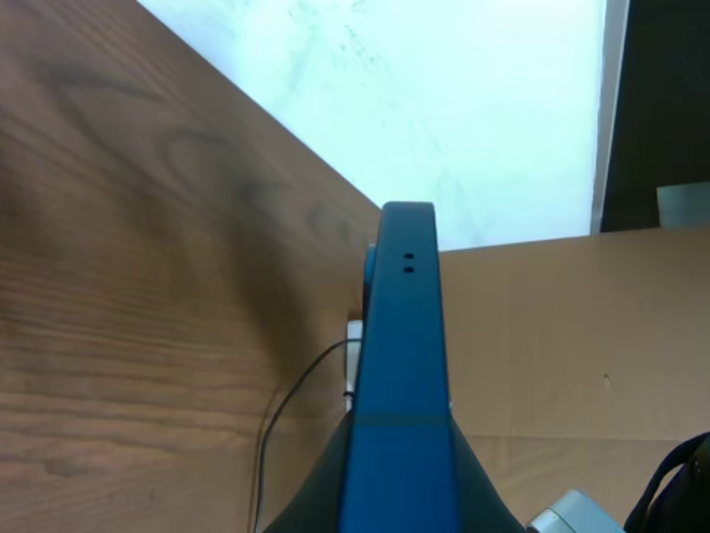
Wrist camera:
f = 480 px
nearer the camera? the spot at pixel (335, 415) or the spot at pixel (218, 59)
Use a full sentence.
When the spot at pixel (335, 415) and the spot at pixel (218, 59) are compared by distance to the camera, the closer is the spot at pixel (218, 59).
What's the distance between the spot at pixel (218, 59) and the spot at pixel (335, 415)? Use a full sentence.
As the crow flies, the spot at pixel (218, 59) to the spot at pixel (335, 415) is 438 millimeters.
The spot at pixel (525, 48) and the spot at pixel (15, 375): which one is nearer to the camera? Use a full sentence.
Of the spot at pixel (525, 48) and the spot at pixel (15, 375), nearest the camera position is the spot at pixel (15, 375).
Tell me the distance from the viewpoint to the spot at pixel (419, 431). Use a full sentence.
The range from the camera to the spot at pixel (419, 431) is 72 millimeters.
